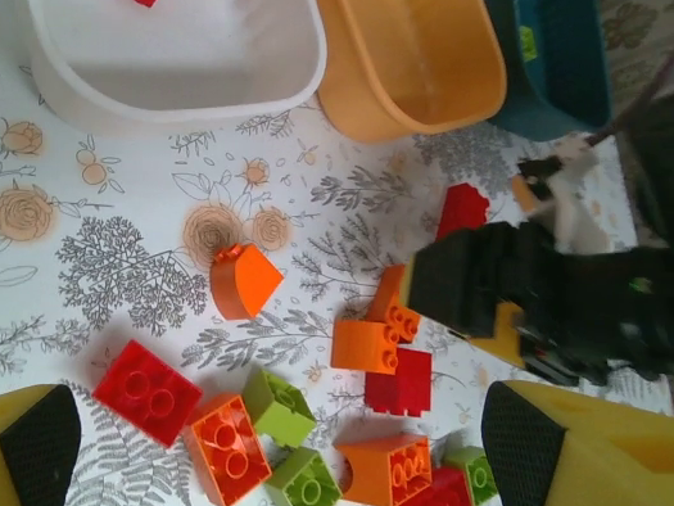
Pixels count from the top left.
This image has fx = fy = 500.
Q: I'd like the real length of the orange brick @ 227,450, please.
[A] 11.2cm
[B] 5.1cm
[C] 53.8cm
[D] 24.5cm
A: B
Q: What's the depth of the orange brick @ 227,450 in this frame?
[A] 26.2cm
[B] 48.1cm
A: A
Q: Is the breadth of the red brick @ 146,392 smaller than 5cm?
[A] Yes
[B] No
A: A
